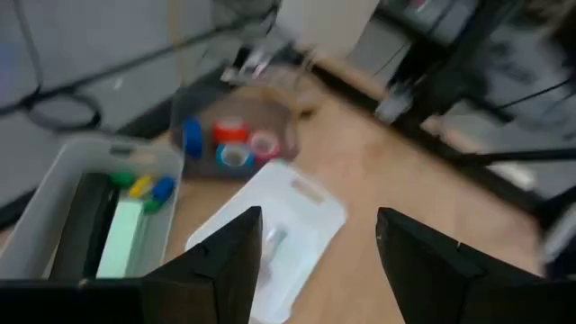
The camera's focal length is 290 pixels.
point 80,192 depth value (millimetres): 338
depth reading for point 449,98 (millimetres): 635
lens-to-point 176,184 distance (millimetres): 404
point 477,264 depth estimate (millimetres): 64
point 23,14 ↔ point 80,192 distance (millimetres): 2191
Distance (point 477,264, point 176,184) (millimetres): 394
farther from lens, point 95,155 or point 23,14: point 23,14
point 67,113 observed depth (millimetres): 1403
